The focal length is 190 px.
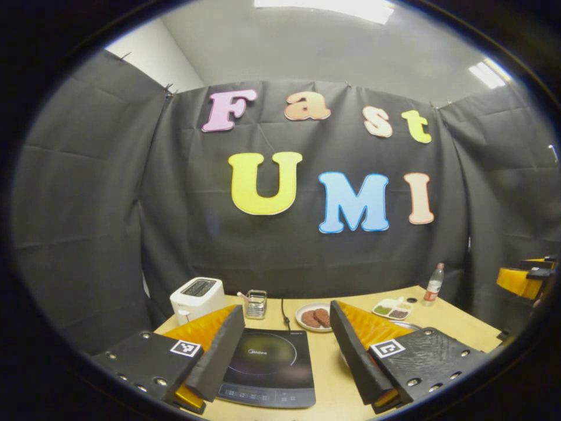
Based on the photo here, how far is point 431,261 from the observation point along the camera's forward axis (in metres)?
0.815

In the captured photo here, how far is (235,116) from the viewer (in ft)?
2.815

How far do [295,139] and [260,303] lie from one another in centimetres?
83.9

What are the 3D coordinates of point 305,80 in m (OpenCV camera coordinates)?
(0.143, -0.893, 0.864)

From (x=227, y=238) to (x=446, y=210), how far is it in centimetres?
128.9

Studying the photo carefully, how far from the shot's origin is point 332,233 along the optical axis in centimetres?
83.0

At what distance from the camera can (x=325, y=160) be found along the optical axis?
33.16 inches

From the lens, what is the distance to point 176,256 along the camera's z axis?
805 mm

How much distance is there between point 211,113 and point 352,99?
2.661 ft

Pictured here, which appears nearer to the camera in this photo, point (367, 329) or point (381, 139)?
point (367, 329)

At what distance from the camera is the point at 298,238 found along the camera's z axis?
0.832 meters

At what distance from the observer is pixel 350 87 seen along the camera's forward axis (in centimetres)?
85.8

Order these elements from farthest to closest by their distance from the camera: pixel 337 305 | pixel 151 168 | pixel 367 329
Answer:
pixel 151 168
pixel 337 305
pixel 367 329

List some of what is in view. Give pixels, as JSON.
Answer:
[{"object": "worktop", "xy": [329, 386]}]

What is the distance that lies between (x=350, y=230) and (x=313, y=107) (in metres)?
0.756

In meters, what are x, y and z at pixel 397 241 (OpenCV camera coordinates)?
(0.606, 0.180, 0.824)

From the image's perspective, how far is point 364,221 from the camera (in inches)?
32.68

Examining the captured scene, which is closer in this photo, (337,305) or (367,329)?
(367,329)
